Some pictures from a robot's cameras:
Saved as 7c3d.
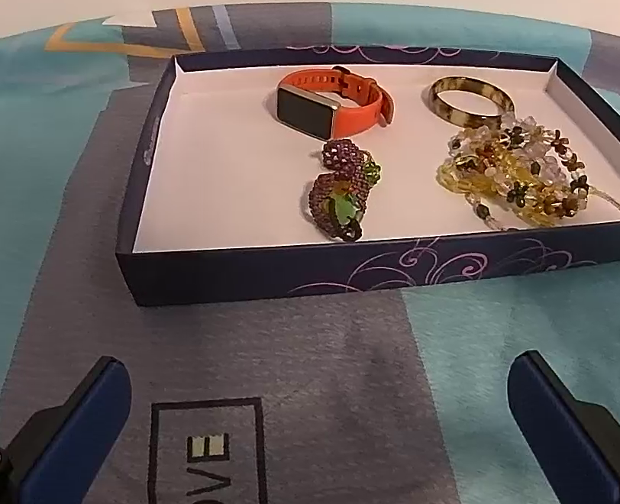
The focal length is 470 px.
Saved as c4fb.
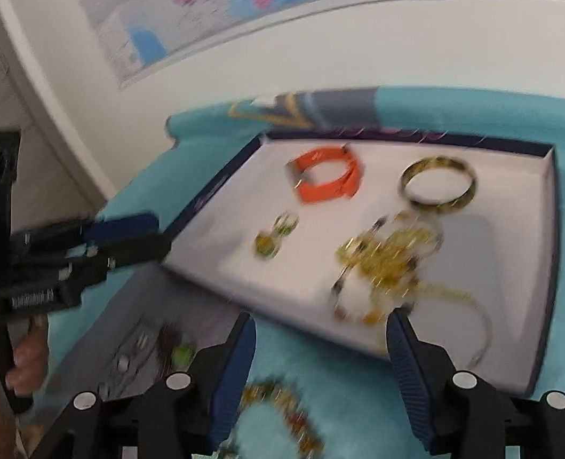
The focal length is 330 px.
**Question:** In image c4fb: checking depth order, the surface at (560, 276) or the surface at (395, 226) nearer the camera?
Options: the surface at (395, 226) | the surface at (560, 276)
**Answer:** the surface at (560, 276)

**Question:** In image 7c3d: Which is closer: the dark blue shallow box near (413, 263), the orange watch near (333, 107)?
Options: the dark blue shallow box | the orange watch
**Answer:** the dark blue shallow box

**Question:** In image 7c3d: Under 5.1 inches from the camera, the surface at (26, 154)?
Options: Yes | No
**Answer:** No

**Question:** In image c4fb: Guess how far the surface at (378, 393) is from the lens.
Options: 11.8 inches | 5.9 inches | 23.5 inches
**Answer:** 5.9 inches

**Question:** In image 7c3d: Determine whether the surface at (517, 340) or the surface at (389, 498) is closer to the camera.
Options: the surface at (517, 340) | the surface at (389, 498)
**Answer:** the surface at (389, 498)

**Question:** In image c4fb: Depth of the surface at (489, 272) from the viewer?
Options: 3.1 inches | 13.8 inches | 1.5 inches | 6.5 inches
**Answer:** 6.5 inches

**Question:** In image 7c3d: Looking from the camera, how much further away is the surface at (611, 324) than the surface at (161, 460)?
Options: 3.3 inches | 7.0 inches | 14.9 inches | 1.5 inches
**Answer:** 1.5 inches

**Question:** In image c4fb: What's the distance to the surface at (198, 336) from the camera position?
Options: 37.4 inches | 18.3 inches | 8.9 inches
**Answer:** 8.9 inches

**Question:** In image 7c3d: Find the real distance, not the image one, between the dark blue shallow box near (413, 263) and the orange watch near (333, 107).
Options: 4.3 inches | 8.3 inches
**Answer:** 4.3 inches

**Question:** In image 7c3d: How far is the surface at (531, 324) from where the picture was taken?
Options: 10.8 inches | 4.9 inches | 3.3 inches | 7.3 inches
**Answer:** 7.3 inches

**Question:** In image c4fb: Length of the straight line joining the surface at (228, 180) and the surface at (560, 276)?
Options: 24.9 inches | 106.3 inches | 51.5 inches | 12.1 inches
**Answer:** 12.1 inches

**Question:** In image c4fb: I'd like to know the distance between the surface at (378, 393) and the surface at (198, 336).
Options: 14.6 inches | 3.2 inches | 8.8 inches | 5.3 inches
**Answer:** 5.3 inches

